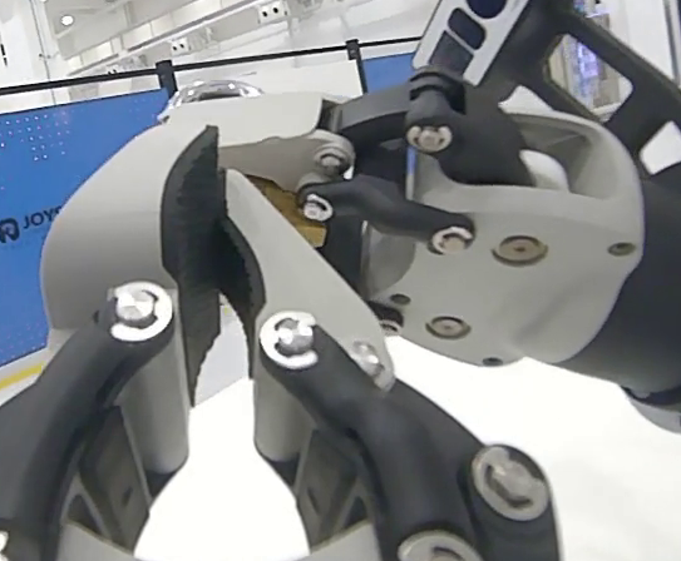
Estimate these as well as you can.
estimated depth of the spot at [637, 307]: 167 mm.
the spot at [104, 35] depth value: 6883 mm.
depth to the spot at [10, 237]: 2071 mm.
shallower of the spot at [621, 476] and the spot at [492, 426]: The spot at [621, 476].
